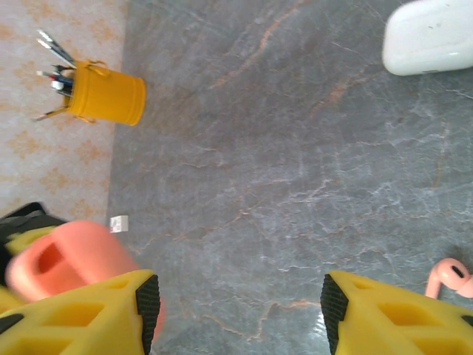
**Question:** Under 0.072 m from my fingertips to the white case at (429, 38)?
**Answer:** No.

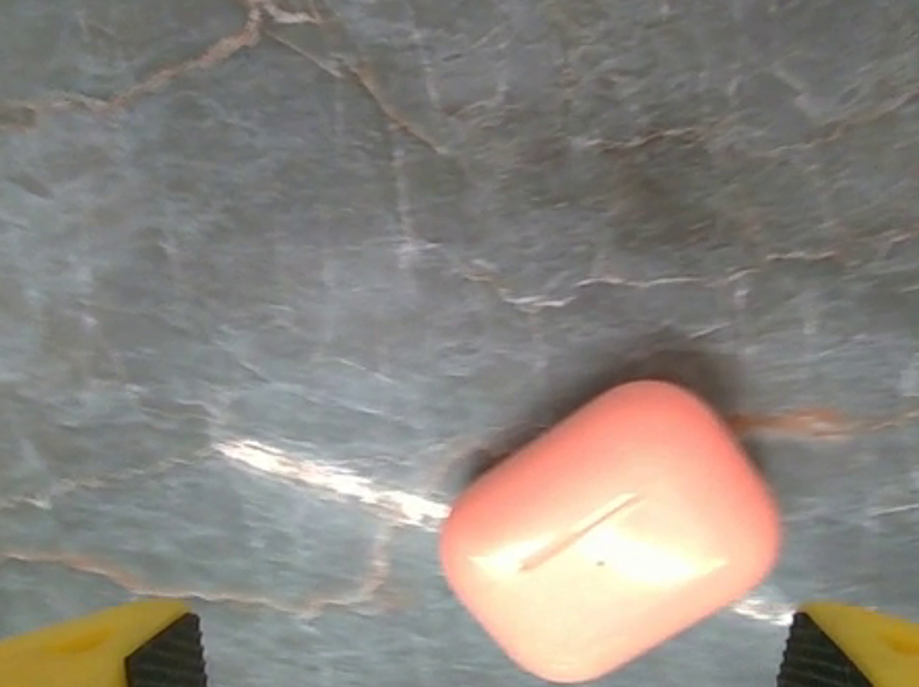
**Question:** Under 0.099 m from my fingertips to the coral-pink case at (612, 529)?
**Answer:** Yes.

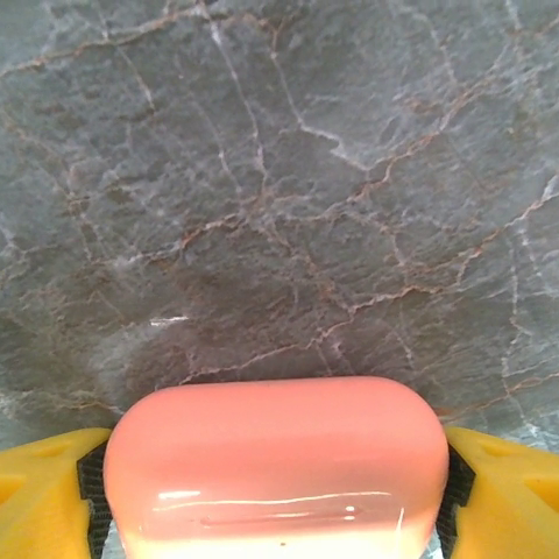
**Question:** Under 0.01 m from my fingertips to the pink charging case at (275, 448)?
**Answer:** No.

